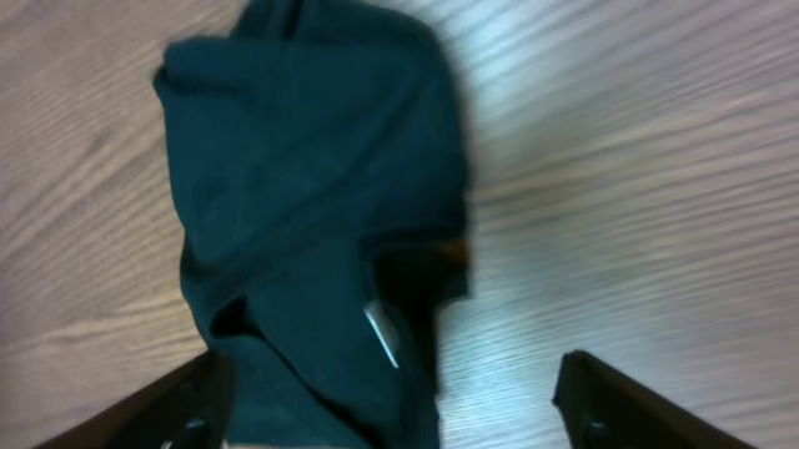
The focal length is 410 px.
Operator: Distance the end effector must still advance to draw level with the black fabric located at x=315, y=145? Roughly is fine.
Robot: The black fabric located at x=315, y=145: 15 cm.
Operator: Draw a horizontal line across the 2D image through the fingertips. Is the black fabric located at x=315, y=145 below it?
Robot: No.
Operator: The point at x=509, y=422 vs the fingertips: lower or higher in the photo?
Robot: In the photo, the point at x=509, y=422 appears lower than the fingertips.
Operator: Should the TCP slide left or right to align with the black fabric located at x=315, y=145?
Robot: Confirmed: left.
